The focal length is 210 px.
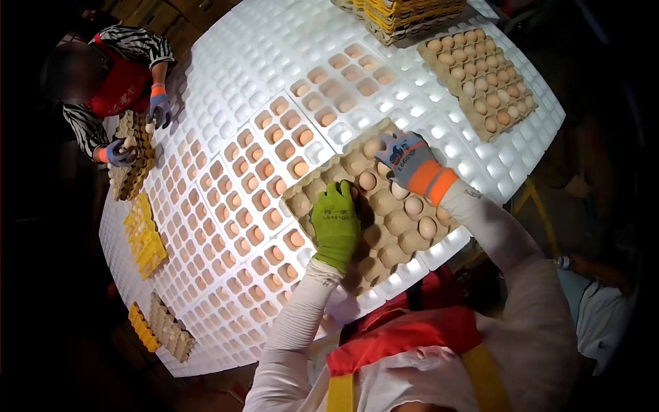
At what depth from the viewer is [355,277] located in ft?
1.430

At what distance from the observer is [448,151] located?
47.6cm

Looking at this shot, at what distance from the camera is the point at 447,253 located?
1.414ft

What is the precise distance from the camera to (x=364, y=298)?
0.515 metres

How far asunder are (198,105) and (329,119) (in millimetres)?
470

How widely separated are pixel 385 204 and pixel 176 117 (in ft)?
2.572

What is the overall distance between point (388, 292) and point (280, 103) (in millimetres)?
576

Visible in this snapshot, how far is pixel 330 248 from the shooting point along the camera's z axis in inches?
13.46

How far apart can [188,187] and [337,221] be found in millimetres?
528

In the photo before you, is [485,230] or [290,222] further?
[290,222]

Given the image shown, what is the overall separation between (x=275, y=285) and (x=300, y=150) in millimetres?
375

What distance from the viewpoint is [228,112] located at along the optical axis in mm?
536

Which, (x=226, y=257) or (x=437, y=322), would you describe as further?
(x=226, y=257)

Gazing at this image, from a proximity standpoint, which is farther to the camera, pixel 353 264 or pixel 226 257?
pixel 226 257

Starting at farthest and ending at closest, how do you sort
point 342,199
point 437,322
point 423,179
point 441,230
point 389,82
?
point 389,82, point 441,230, point 342,199, point 423,179, point 437,322

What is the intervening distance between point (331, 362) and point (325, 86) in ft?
1.885

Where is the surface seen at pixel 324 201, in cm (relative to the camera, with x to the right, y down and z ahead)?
(-1.0, 0.3, 36.1)

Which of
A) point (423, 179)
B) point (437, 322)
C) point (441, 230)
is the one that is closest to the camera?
point (437, 322)

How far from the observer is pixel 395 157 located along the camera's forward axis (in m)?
0.325

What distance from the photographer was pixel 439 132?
0.474 m

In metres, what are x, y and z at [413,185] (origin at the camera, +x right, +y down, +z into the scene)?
(0.131, -0.023, 0.315)

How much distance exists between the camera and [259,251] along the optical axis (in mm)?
512

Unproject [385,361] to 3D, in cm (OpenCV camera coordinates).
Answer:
(6.8, 20.2, 19.9)
